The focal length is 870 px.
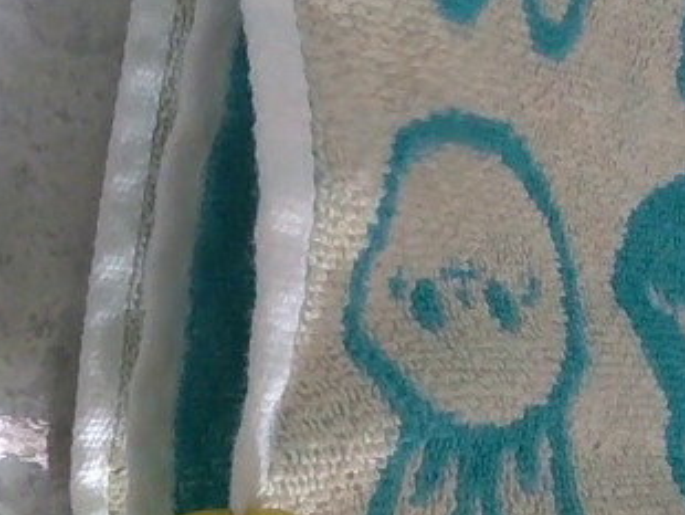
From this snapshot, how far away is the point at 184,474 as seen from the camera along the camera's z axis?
0.12 meters

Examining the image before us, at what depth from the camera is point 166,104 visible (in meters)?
0.12

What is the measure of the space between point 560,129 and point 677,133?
29 mm

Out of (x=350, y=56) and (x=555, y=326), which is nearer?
(x=350, y=56)

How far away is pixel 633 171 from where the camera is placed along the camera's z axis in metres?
0.15

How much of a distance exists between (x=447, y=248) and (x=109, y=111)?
0.05m

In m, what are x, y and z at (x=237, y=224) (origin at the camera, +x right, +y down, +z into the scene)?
(-0.014, -0.004, 0.114)

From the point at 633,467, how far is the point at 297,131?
3.06 inches

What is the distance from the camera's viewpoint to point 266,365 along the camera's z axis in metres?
0.10

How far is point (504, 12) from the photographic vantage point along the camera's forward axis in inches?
4.99

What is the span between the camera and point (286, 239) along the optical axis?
95 mm

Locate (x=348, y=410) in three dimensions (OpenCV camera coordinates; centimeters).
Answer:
(0.0, 1.8, 10.7)

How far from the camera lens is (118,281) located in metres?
0.12

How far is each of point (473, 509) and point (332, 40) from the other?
63 mm

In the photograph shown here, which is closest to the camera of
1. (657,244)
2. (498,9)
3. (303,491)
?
(303,491)

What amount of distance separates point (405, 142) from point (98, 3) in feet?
0.16

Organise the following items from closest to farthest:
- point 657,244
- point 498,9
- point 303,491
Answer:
point 303,491
point 498,9
point 657,244

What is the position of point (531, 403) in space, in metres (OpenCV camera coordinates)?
(0.026, 0.020, 0.126)

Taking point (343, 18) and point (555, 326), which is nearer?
point (343, 18)

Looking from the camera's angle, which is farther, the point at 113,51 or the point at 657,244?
the point at 657,244

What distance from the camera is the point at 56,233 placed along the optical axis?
5.03 inches

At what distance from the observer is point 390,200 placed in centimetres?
11.4
